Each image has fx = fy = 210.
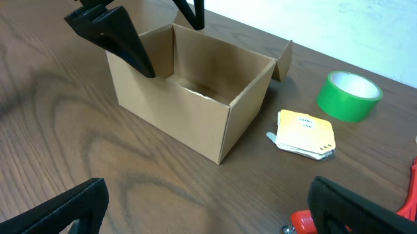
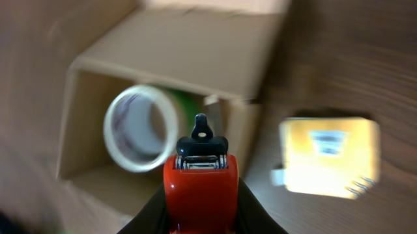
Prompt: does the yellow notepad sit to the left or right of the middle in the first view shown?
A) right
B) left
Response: A

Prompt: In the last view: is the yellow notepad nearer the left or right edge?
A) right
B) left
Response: A

